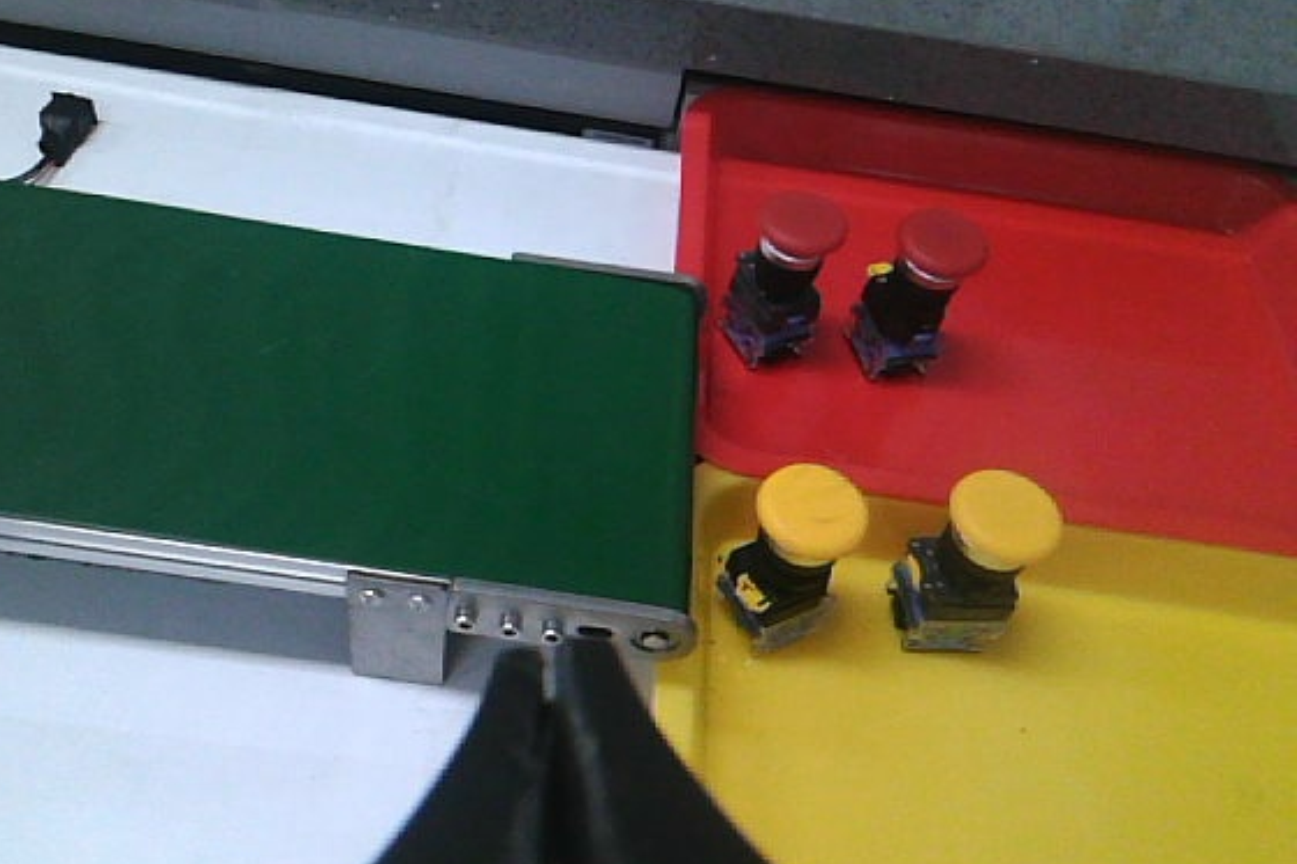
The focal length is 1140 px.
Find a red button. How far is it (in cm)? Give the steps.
Location: (804, 228)
Edges: (760, 225), (846, 225)
Size in pixels = 846 - 760 = 86 px
Real size: about 3.5 cm
Distance from the camera = focal length * real size / size in pixels = 1140 * 3.5 / 86 = 46.4 cm
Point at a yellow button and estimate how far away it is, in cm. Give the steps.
Location: (811, 508)
Edges: (788, 465), (835, 558)
Size in pixels = sqrt((835 - 788)^2 + (558 - 465)^2) = 104 px
Real size: about 3.6 cm
Distance from the camera = focal length * real size / size in pixels = 1140 * 3.6 / 104 = 39.5 cm
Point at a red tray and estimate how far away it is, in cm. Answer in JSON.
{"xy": [1119, 362], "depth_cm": 54.4}
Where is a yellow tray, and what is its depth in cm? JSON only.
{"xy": [1048, 818], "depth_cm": 40.1}
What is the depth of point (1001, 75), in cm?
54.9
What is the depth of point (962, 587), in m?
0.406
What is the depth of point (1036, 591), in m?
0.459
